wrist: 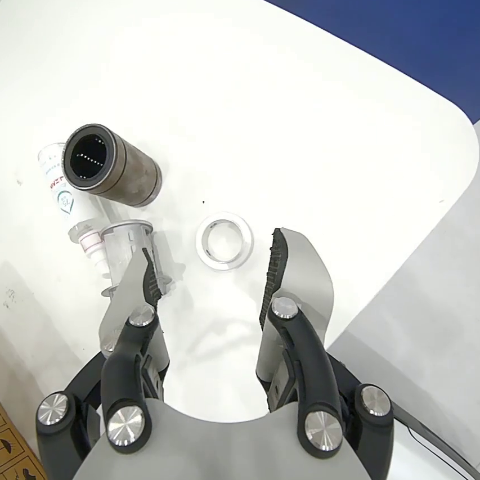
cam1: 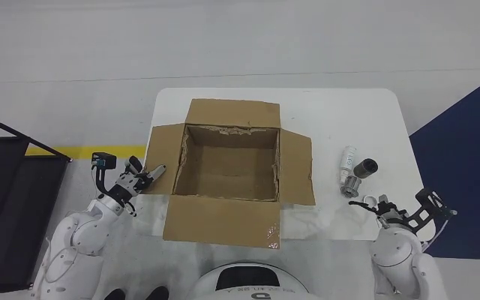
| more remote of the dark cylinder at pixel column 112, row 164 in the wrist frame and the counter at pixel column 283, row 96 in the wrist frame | The counter. |
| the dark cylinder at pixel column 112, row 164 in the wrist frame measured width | 1.9 inches. |
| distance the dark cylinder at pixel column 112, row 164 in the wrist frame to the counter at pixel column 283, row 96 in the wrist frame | 6.1 inches. |
